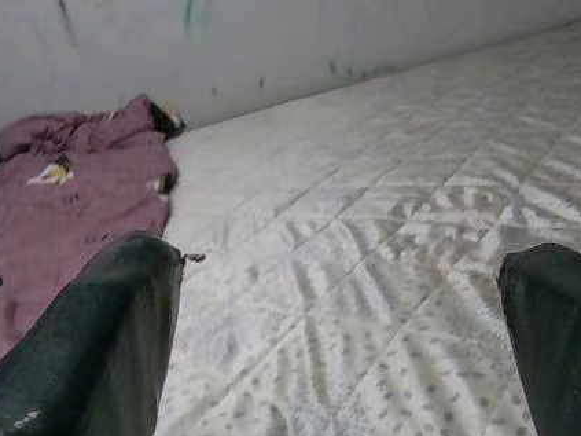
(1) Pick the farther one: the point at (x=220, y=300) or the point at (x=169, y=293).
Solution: The point at (x=220, y=300)
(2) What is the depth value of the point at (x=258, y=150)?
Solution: ~1.052 metres
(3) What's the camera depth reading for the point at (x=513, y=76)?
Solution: ~1.089 metres
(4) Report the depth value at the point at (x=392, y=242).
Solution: ~0.578 metres
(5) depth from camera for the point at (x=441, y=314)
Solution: ~0.442 metres
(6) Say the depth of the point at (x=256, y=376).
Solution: ~0.433 metres
